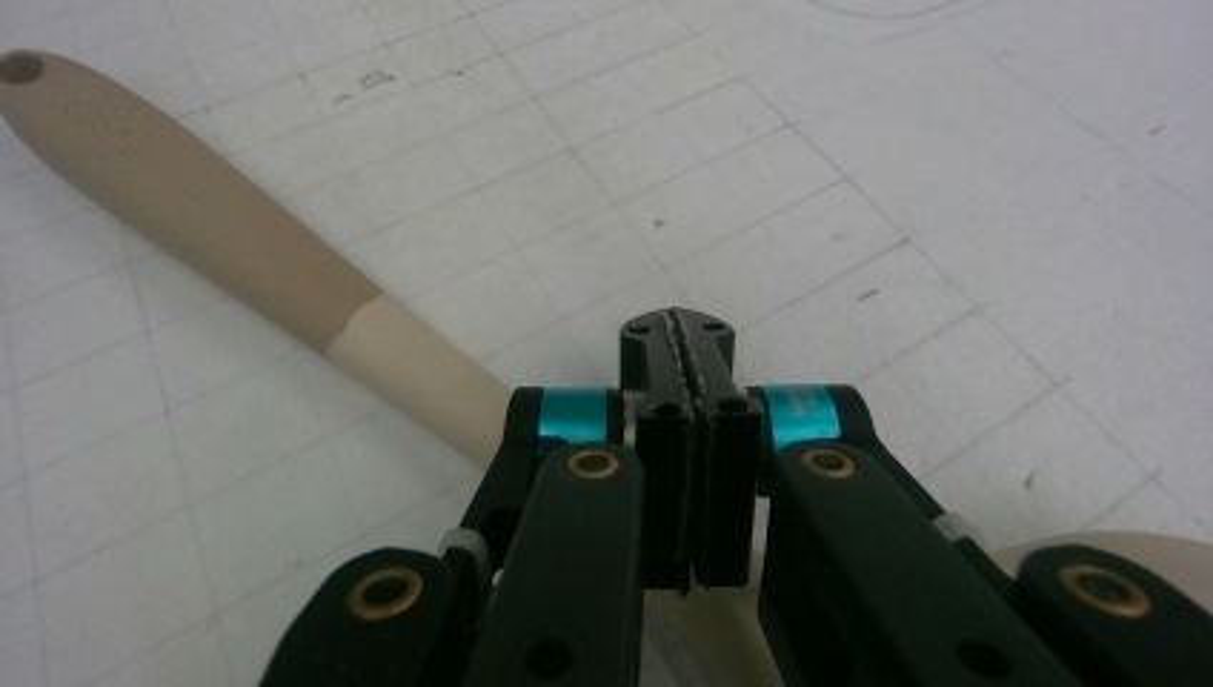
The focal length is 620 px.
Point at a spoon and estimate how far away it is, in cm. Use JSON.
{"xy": [215, 227], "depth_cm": 12.1}
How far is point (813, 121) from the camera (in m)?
0.14
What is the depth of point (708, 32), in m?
0.16
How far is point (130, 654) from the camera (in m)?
0.09
